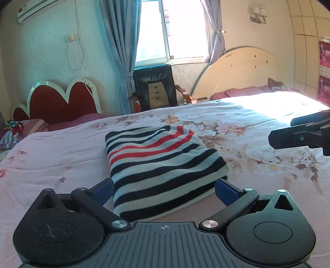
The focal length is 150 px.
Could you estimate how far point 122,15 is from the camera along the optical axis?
118.0 cm

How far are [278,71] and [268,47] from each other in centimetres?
46.8

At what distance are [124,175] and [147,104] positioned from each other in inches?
58.62

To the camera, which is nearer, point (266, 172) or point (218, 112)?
point (266, 172)

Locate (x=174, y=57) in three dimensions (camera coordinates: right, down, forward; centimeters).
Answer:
(10.9, -103.2, 167.0)

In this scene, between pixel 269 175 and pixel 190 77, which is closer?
pixel 269 175

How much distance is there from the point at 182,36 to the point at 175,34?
0.279ft

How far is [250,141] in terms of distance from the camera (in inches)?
15.41

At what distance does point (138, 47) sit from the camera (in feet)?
5.033

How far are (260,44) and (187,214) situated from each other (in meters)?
2.515

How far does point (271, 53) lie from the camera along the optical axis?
1708 millimetres

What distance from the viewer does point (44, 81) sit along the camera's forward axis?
1284 mm

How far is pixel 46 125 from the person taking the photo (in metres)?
1.331

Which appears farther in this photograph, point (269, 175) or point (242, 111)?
point (242, 111)

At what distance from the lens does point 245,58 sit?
1709 millimetres

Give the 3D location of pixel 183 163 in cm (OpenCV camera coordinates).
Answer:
(3.2, 3.7, 27.6)

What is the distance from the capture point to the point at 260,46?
5.393 ft
